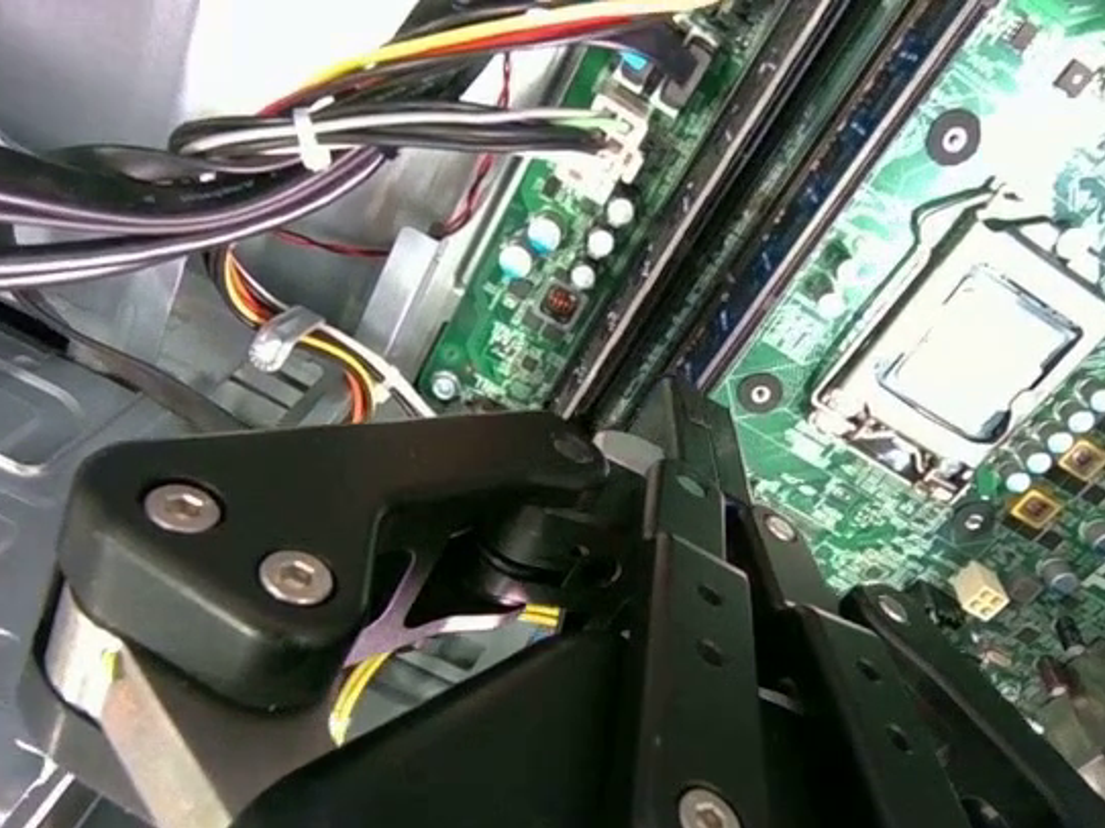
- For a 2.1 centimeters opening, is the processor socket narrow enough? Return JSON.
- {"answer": false}
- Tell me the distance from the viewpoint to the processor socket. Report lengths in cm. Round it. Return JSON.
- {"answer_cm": 20}
